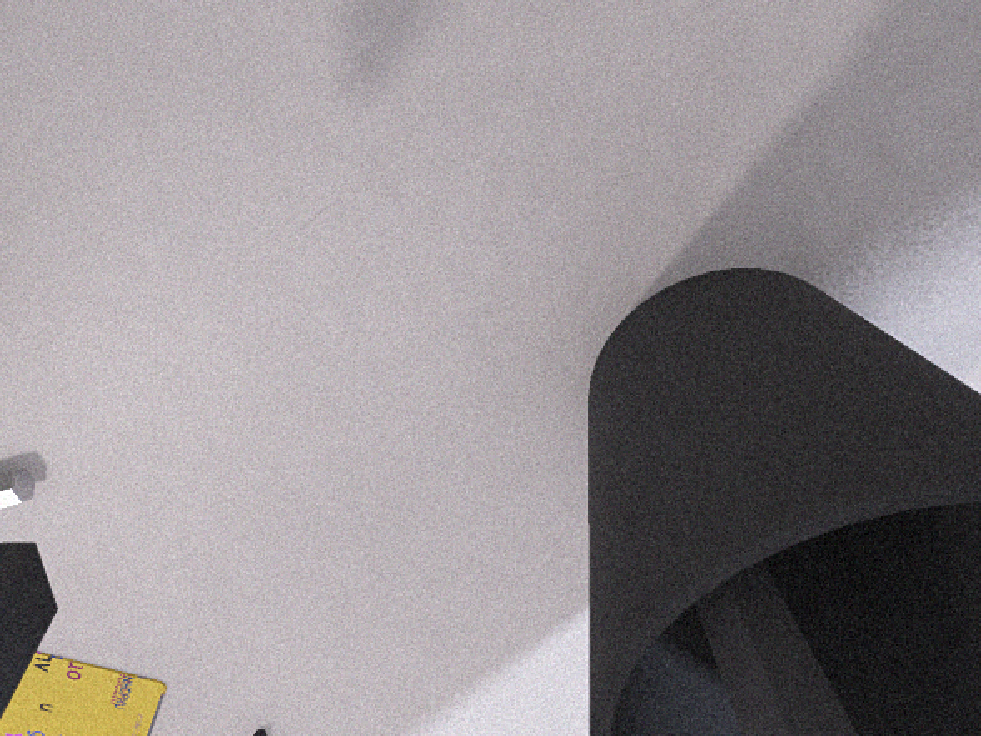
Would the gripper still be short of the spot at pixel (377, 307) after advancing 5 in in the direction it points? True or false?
False.
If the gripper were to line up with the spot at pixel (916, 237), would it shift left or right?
right
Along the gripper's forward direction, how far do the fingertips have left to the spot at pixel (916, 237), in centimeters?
7.4
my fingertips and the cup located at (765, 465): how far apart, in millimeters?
57
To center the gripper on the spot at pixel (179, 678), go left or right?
left
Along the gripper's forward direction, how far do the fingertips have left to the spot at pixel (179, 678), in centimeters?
7.7
